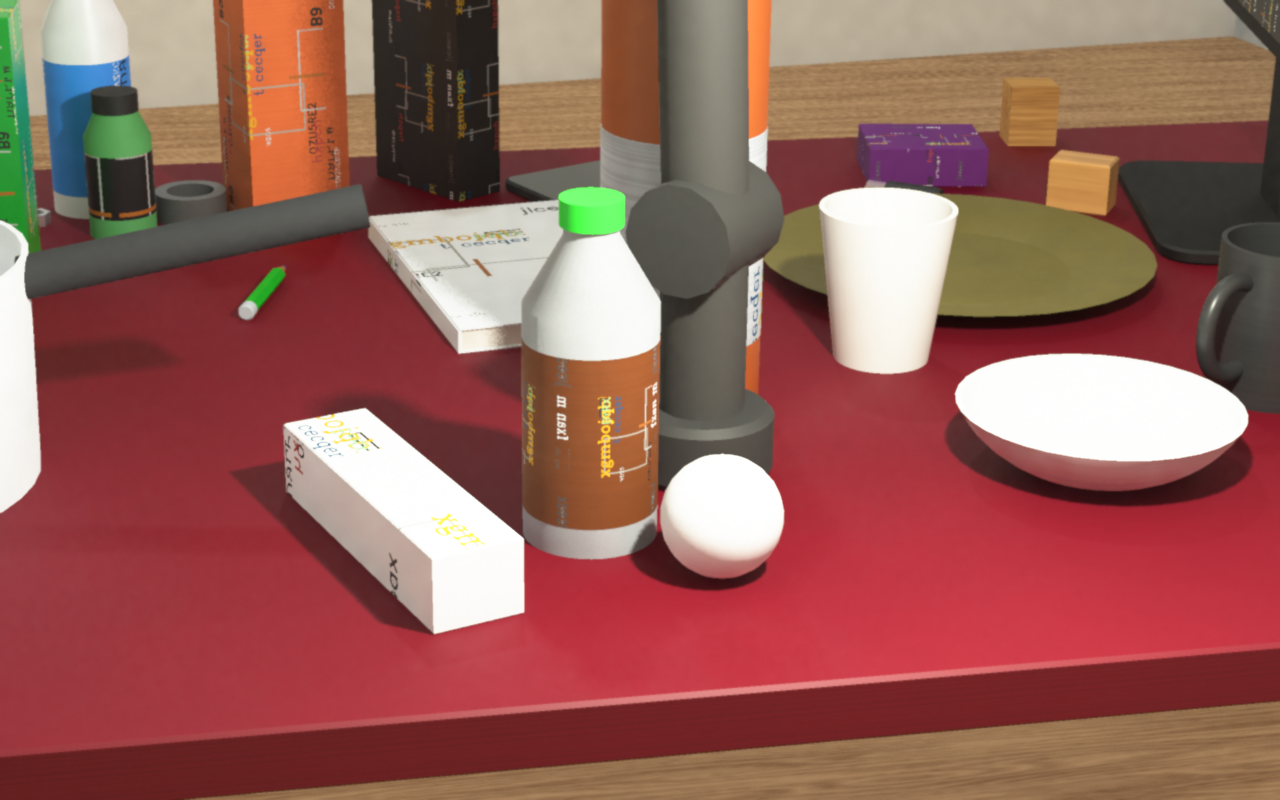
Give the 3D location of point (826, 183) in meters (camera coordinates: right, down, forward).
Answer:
(0.135, -0.157, 1.676)

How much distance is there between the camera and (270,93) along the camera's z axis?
4.988 feet

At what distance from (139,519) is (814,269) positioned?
50.7cm

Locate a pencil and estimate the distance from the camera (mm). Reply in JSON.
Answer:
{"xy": [261, 293], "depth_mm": 1407}

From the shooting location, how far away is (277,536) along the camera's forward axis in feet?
3.63

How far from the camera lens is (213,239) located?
113.2 cm

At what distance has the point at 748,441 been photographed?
1.15m

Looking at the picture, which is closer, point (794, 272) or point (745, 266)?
point (745, 266)

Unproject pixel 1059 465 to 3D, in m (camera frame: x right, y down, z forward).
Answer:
(0.205, 0.032, 1.134)

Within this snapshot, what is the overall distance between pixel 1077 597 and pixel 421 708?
12.17 inches

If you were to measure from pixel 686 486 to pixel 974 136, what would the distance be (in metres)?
0.72

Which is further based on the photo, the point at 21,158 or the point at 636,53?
the point at 21,158

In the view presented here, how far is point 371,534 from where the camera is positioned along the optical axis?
1.06 meters

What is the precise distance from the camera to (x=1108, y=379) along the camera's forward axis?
4.098 feet

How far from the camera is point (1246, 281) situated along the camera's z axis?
124.5 centimetres

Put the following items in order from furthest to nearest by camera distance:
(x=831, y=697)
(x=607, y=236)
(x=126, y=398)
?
(x=126, y=398) → (x=607, y=236) → (x=831, y=697)

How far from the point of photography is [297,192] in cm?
155.3

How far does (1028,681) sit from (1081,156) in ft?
2.30
